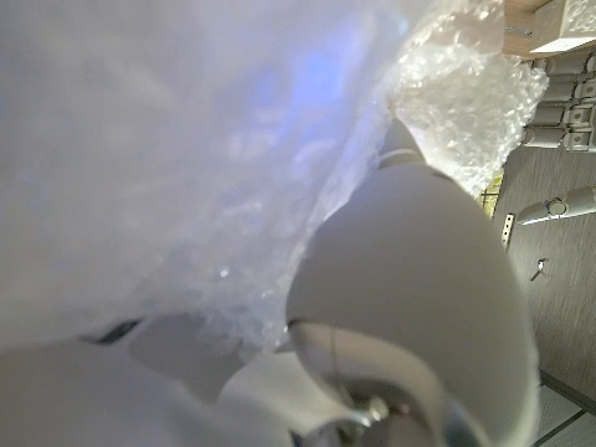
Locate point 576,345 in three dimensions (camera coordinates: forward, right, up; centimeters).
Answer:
(168.9, 165.9, -67.8)

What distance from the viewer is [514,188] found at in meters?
1.838

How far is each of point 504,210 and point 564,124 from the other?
1922 millimetres

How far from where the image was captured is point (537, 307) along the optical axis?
5.931 feet

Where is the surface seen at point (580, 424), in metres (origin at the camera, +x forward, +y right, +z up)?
(1.517, 1.522, -1.004)

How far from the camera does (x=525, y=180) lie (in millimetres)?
1794

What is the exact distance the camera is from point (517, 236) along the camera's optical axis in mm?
1861

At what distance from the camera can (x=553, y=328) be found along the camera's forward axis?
1.761 meters

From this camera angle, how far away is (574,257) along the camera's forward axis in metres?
1.688

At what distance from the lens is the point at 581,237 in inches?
65.43

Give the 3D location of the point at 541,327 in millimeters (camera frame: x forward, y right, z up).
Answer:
(1795, 1548, -613)

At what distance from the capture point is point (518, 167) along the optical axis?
5.973ft

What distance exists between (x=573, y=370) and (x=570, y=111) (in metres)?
2.184

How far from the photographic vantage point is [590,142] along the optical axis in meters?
0.277
